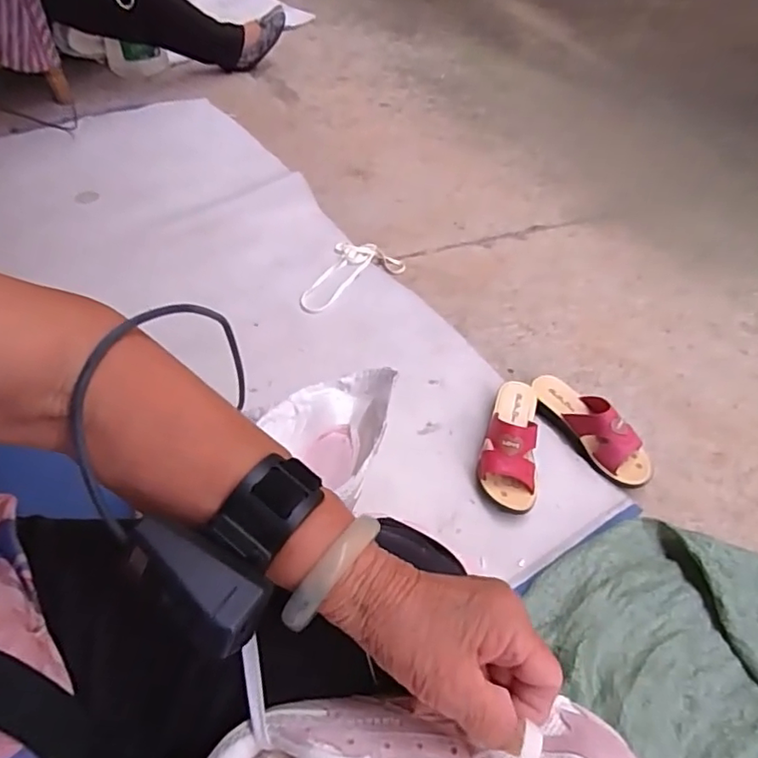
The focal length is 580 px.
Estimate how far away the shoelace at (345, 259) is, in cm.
119.5
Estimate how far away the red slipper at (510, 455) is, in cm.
89.7
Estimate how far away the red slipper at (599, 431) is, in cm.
92.7
